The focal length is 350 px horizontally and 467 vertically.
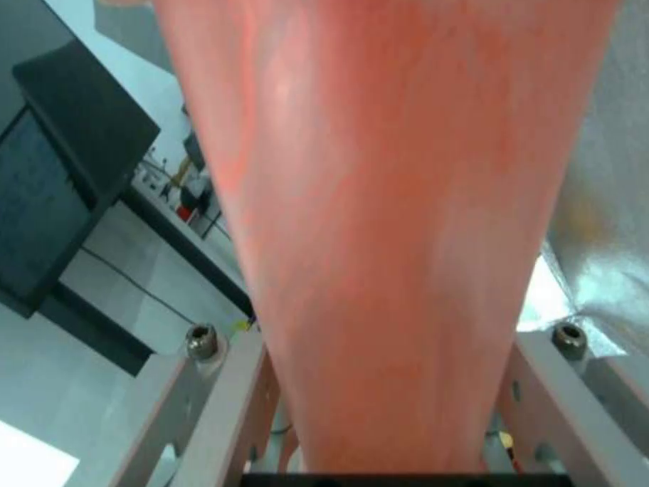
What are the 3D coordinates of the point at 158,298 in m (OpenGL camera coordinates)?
(-0.473, -0.118, -0.993)

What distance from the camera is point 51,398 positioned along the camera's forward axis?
649 mm

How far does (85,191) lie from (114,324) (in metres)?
0.218

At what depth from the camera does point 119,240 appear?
3.292 ft

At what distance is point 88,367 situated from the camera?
2.406ft

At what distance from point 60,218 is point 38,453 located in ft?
1.007

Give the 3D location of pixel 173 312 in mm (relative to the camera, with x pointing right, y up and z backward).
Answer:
(-445, -153, -1027)

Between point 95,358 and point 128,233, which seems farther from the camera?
point 128,233

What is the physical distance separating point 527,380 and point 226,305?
4.261ft

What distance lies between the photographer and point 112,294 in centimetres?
87.5

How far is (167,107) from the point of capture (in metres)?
2.378

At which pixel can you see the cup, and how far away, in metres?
(387,206), 0.049 metres

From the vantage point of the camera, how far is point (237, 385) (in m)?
0.073

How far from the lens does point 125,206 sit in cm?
111.5

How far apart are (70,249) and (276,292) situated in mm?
708

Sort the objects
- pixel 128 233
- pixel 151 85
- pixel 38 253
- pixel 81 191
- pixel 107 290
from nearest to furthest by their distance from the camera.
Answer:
pixel 38 253
pixel 81 191
pixel 107 290
pixel 128 233
pixel 151 85

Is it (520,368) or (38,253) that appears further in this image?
(38,253)

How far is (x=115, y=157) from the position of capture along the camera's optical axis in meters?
0.877
